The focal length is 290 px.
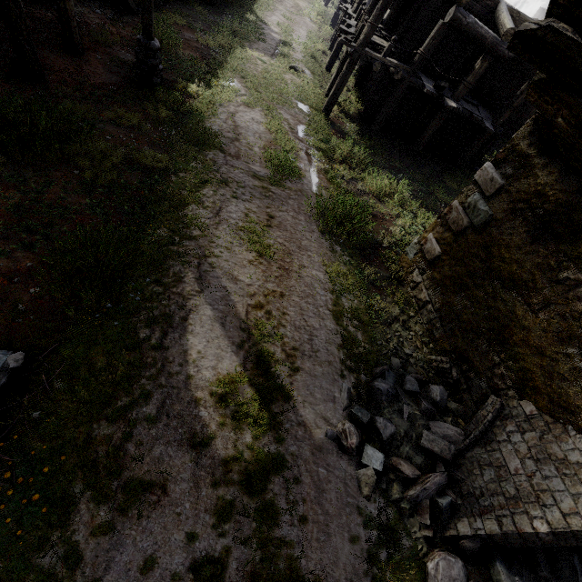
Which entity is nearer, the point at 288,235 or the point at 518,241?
the point at 518,241

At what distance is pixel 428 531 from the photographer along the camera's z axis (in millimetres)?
3818

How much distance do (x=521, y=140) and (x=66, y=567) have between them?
8373 mm

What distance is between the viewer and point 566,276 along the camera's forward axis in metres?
4.23

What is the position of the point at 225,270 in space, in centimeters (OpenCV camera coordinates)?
(-124, -39, 557)

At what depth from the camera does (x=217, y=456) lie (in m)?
3.61

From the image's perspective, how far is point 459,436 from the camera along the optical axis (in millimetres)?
4555

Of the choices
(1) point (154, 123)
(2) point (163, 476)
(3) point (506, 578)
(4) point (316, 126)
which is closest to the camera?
(2) point (163, 476)

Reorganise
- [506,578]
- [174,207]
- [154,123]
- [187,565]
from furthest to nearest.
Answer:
[154,123], [174,207], [506,578], [187,565]

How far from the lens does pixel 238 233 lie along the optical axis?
633 centimetres

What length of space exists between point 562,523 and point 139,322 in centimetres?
592

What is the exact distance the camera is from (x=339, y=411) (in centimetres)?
447

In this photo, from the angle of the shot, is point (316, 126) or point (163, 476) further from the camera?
point (316, 126)

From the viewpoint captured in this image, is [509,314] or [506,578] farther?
[509,314]

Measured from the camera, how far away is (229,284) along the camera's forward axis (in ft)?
17.7

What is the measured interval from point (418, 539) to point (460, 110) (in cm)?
1506

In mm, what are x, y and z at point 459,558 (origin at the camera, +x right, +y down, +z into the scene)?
(2124, 3372, 3664)

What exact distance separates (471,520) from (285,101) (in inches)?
566

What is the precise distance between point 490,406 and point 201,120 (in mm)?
10466

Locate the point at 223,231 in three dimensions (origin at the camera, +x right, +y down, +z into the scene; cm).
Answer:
(-146, -129, 629)

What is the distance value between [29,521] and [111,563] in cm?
90

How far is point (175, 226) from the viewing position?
5.95 m

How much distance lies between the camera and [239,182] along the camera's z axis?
302 inches
